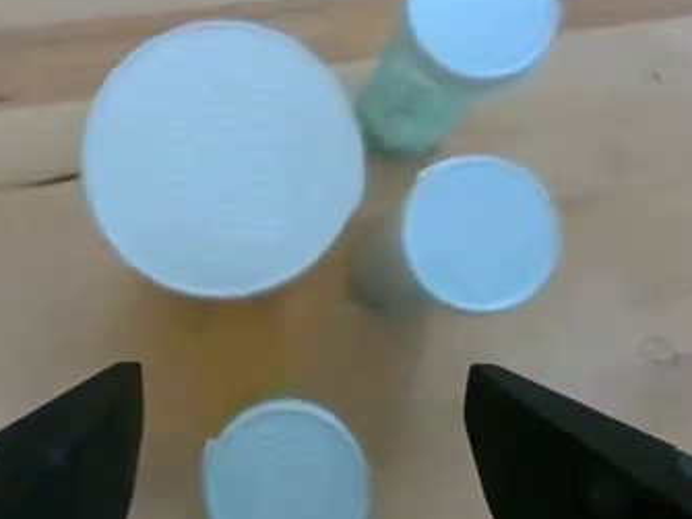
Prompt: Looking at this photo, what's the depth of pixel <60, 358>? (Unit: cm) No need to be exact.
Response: about 16 centimetres

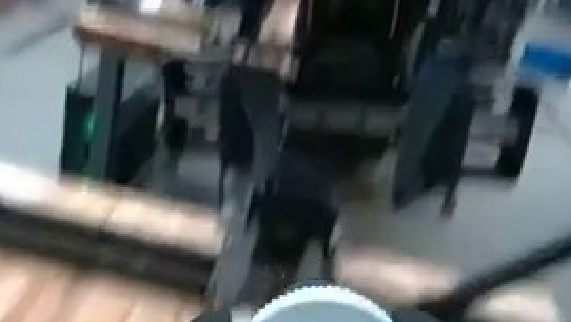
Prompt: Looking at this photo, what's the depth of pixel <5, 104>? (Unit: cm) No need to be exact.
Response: about 343 centimetres

